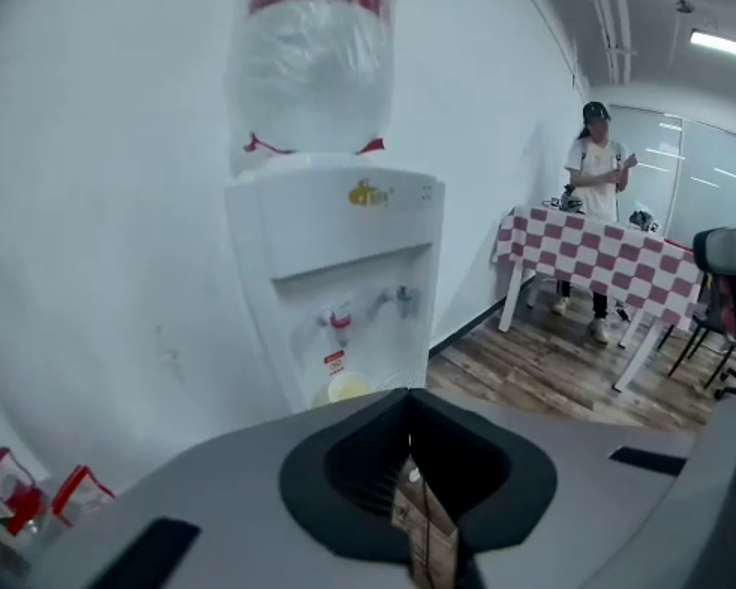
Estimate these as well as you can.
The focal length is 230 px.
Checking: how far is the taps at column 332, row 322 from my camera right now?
27.2 centimeters.
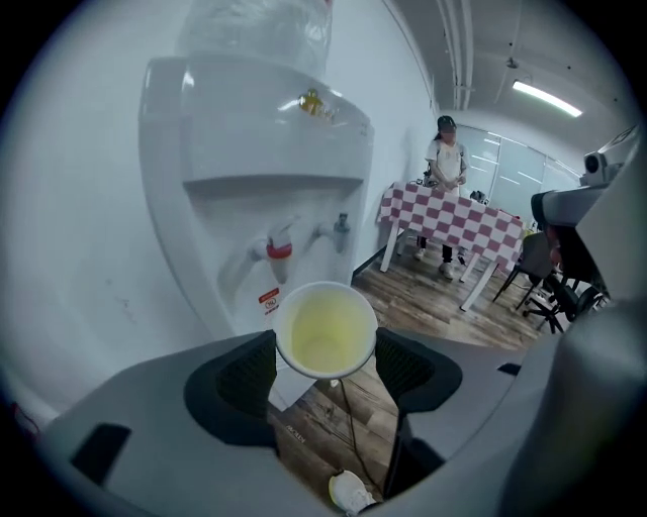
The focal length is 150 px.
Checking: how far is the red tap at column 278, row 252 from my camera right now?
13.7 centimeters.
